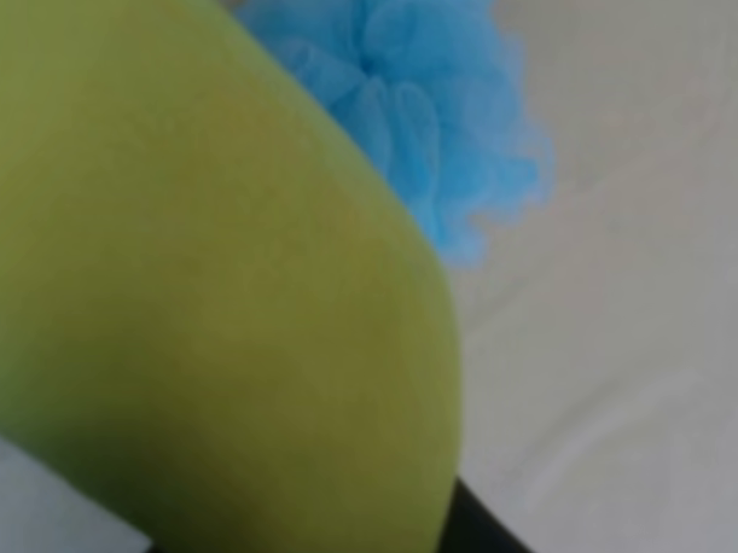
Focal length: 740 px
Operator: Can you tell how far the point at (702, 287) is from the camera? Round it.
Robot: around 36 cm
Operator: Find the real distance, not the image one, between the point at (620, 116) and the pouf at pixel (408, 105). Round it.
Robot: around 15 cm
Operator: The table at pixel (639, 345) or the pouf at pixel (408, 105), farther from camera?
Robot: the table
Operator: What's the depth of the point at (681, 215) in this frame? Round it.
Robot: around 36 cm
